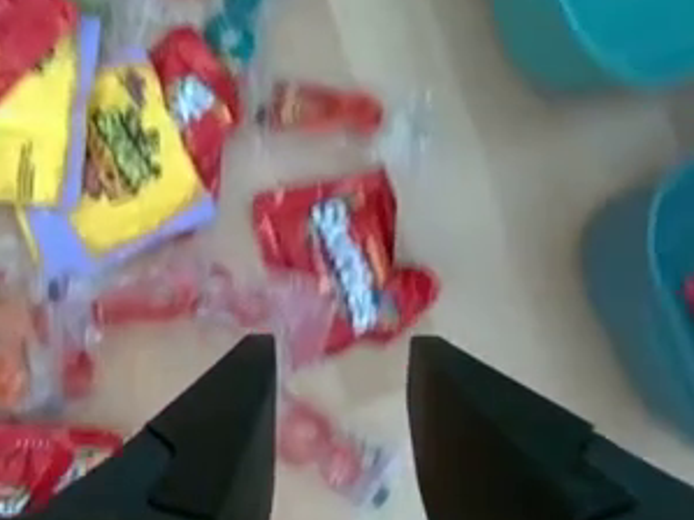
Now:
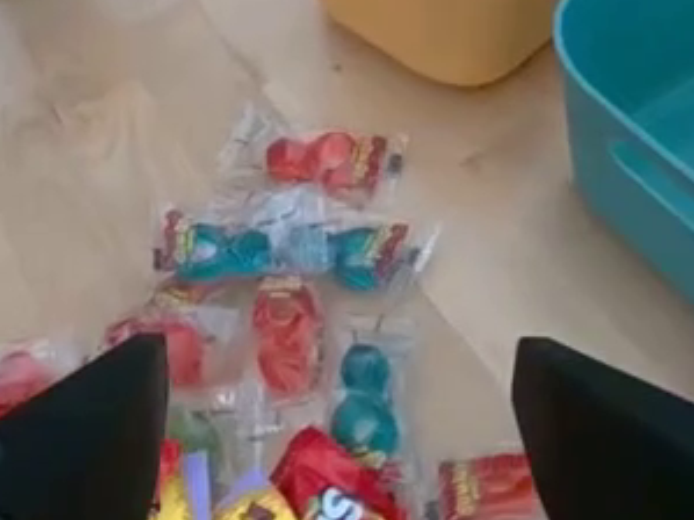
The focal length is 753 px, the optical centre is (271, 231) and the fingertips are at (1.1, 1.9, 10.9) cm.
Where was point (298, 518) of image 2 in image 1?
[163, 89]
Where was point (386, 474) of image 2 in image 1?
[238, 78]
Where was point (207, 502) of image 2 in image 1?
[94, 60]
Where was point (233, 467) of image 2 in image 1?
[118, 39]
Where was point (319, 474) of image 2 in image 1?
[187, 64]
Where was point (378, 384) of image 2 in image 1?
[250, 7]
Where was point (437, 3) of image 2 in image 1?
out of view
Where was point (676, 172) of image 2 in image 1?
out of view
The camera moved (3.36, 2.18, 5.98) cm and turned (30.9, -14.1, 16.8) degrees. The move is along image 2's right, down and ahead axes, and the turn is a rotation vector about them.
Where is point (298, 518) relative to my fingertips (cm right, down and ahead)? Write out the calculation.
Match in image 1: (163, 89)
Lens distortion: small
Corrected for the turn = (163, 89) rotated by (-30.9, 14.1, -16.8) degrees = (375, 515)
Disparity in x = 375 - 298 = 77 px
Pixels from centre = 375 - 271 = 104 px
Depth = (focal length * move right - pixels from centre * move ahead) / disparity = (753 * 3.36 - 104 * 5.98) / 77 = (2530.08 - 621.92) / 77 = 1908.16 / 77 = 24.8 cm
Right of the camera = (x - centre x) * depth / focal length = (298 - 271) * 24.8 / 753 = 0.9 cm
Down from the camera = (y - centre y) * depth / focal length = (518 - 231) * 24.8 / 753 = 9.5 cm
From the fingertips = (right, down, depth) - fingertips = (0.9, 9.5, 24.8) - (1.1, 1.9, 10.9) = (-0.2, 7.6, 13.9) cm
Between the fingers? no
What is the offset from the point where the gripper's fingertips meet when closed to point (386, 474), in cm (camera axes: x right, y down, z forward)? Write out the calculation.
Match in image 1: (238, 78)
Lens distortion: small
Corrected for the turn = (238, 78) rotated by (-30.9, 14.1, -16.8) degrees = (447, 481)
Disparity in x = 447 - 386 = 61 px
Pixels from centre = 447 - 271 = 176 px
Depth = (focal length * move right - pixels from centre * move ahead) / disparity = (753 * 3.36 - 176 * 5.98) / 61 = (2530.08 - 1052.48) / 61 = 1477.6 / 61 = 24.2 cm
Right of the camera = (x - centre x) * depth / focal length = (386 - 271) * 24.2 / 753 = 3.7 cm
Down from the camera = (y - centre y) * depth / focal length = (474 - 231) * 24.2 / 753 = 7.8 cm
From the fingertips = (right, down, depth) - fingertips = (3.7, 7.8, 24.2) - (1.1, 1.9, 10.9) = (2.6, 5.9, 13.3) cm
Between the fingers? no
